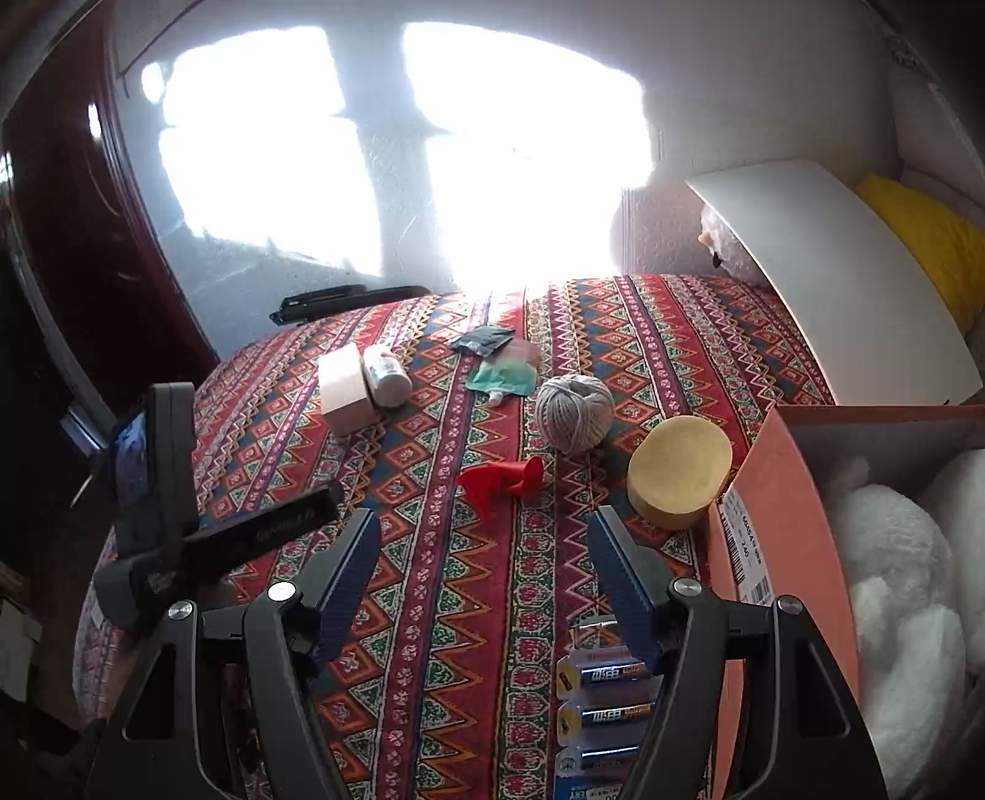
Q1. Find the real distance, not the image one, between the pale pink rectangular box seen at 345,388 and the yellow round sponge block seen at 678,472. Give it in cm.
A1. 34.2

Q2. From the camera, how far is the orange cardboard box seen at 776,524 (cm)?
A2. 15.1

Q3. Does the white cylindrical bottle have a width larger than 7 cm?
A3. no

Q4. depth check: the dark green foil sachet vs the tabletop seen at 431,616, which is farther
A4. dark green foil sachet

Q5. Say the depth of the green squeezed tube. Give it in cm.
A5. 40.8

Q6. Which is the closer of the two, the pale pink rectangular box seen at 345,388 or the yellow round sponge block?
A6. yellow round sponge block

Q7. please estimate depth for the white cylindrical bottle
Give it in cm.
A7. 40.2

